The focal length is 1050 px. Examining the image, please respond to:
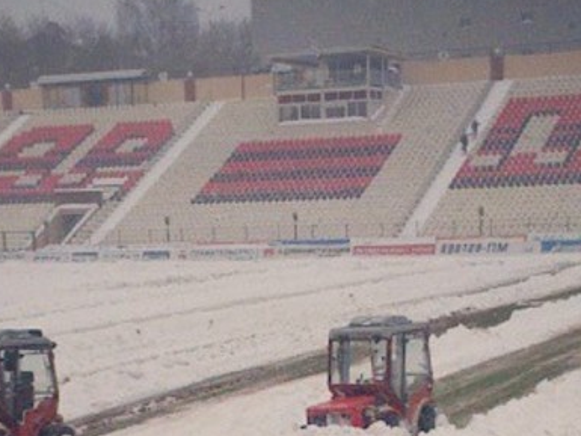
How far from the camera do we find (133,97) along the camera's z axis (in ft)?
241

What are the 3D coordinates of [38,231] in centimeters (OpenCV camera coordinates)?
(-1434, 77, 5928)

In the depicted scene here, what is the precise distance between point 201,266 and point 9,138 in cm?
2808

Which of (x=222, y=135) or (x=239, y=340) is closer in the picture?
(x=239, y=340)

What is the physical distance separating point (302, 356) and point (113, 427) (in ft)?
23.0

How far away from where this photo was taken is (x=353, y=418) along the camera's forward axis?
512 inches

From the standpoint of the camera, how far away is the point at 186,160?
64.2 meters

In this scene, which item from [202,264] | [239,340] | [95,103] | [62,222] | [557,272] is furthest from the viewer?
[95,103]

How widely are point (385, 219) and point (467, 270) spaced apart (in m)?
13.2

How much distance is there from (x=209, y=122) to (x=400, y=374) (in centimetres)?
5551

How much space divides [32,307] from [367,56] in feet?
110

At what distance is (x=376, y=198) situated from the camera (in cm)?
5576

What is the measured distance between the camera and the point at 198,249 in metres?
52.7

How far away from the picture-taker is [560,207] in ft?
167

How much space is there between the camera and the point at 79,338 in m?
27.0

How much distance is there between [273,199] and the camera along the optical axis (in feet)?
190

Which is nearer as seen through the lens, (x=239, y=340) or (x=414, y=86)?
(x=239, y=340)

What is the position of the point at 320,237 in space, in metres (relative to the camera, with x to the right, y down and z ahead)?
(1.51, 0.98, 52.74)

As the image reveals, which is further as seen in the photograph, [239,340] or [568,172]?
[568,172]

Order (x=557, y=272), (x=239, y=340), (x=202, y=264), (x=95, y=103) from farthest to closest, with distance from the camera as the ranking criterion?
(x=95, y=103), (x=202, y=264), (x=557, y=272), (x=239, y=340)

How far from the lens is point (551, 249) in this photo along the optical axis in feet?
152

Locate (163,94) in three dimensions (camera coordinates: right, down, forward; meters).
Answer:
(-8.88, -8.67, 73.24)

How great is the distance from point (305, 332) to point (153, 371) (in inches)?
232
